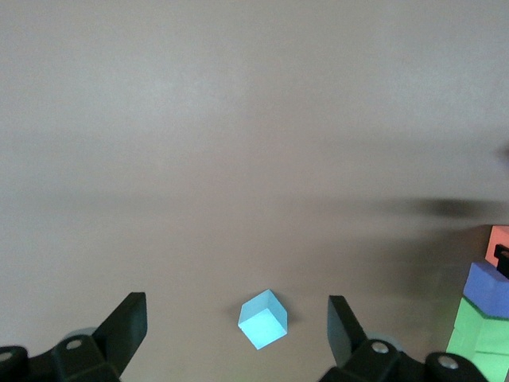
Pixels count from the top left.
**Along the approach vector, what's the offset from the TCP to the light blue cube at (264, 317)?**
Around 13.0 inches to go.

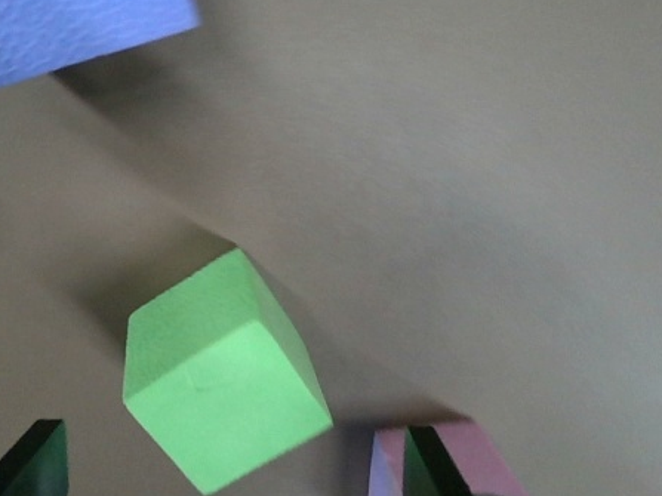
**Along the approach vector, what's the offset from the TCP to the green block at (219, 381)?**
Around 1.8 inches to go.

